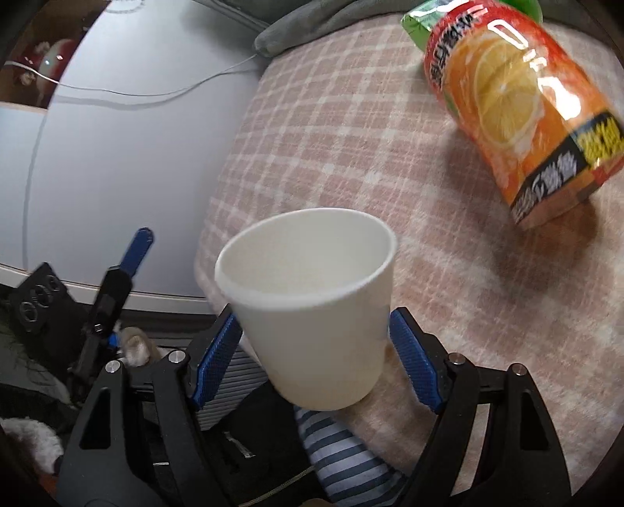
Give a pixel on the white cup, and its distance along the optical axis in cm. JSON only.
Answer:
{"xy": [312, 307], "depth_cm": 6.9}

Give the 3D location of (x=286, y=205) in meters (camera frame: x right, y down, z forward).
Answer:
(-0.024, -0.037, 0.215)

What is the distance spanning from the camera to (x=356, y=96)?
18.2 cm

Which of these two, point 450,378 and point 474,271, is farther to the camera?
point 474,271

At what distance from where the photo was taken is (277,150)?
246mm

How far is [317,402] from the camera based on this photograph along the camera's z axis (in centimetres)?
10.1

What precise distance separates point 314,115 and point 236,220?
0.150 meters

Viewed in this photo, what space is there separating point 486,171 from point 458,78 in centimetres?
6.4

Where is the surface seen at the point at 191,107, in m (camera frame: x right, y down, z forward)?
(-0.224, -0.257, 0.349)

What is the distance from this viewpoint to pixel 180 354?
0.072 meters

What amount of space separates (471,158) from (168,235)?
0.492 m

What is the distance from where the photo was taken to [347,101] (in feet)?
0.618

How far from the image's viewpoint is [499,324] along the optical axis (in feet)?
0.284

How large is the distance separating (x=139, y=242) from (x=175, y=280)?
1.086 feet

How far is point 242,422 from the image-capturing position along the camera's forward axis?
0.266 meters

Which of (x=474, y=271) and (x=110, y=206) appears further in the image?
(x=110, y=206)

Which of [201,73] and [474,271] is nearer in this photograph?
[474,271]

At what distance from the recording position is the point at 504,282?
9.0 centimetres
